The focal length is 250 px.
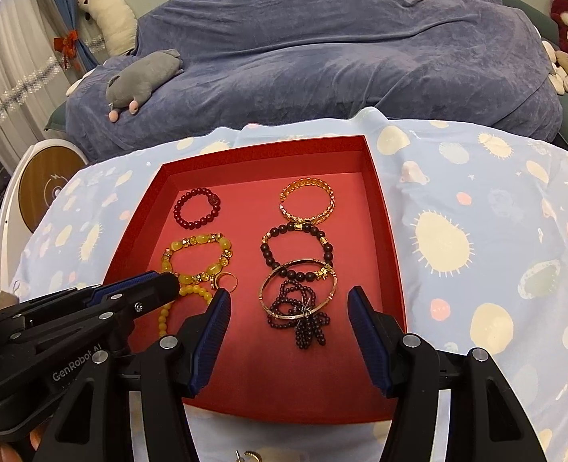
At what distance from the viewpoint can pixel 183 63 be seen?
40.09 inches

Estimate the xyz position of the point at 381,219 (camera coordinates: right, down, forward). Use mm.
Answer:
(75, -9, 181)

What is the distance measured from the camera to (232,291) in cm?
20.9

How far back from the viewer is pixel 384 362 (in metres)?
0.069

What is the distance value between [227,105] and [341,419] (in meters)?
0.851

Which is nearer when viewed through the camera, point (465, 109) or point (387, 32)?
point (465, 109)

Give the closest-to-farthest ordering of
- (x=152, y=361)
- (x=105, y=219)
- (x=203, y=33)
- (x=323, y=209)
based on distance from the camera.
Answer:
(x=152, y=361), (x=323, y=209), (x=105, y=219), (x=203, y=33)

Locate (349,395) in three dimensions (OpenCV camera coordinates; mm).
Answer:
(45, 113, 140)

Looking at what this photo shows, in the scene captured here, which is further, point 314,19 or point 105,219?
point 314,19

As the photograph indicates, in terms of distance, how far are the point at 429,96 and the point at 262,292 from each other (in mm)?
773

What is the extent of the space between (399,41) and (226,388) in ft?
3.946

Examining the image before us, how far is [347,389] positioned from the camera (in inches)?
5.64

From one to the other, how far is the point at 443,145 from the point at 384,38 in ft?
2.831

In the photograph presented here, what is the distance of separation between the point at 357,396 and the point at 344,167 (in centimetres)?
22.1

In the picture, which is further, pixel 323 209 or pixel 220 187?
pixel 220 187

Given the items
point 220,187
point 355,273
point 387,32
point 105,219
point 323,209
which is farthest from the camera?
point 387,32

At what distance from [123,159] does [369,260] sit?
51.3 cm

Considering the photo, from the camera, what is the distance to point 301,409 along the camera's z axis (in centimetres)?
14.0

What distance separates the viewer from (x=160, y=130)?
82.1 centimetres

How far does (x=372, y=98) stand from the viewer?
0.645 m

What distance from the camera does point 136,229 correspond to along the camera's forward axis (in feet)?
0.757

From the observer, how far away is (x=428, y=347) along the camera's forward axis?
0.224 ft

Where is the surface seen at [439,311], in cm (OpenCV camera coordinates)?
(12.0, 6.3, 15.8)
